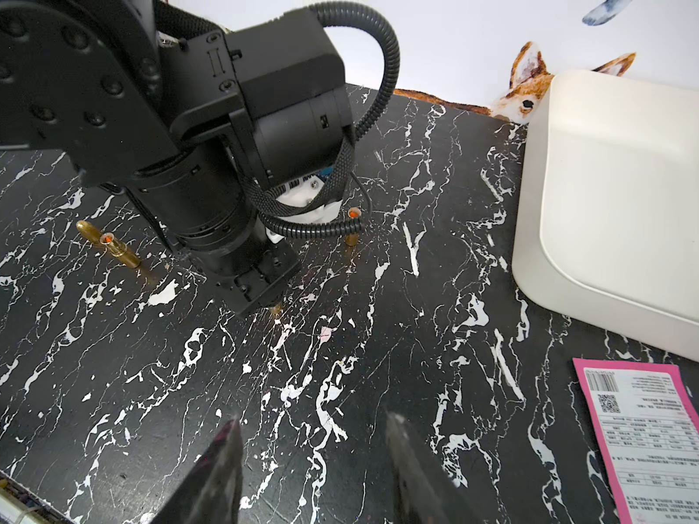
**Work out how far the pink slip @ x=654, y=436 is from the camera's viewpoint.**
It's 13.2 in away.

**Work out how far the spot at x=616, y=49 is from the camera's viewpoint.**
It's 18.3 in away.

**Work out how far the spot at x=162, y=164 is from the camera's viewpoint.**
It's 5.1 in away.

**Work out how far the spot at x=114, y=49 is from the camera's viewpoint.**
It's 3.4 in away.

**Work out how far the spot at x=404, y=445 is from the camera's viewpoint.**
It's 3.2 in away.

**Work out how far the spot at x=504, y=97 is from the camera's viewpoint.**
It's 21.5 in away.

**What's the camera depth reading for the spot at x=655, y=251?**
Around 17.4 in.

**If I'm looking through this camera, how far away is the spot at x=17, y=112?**
3.2 in or so.

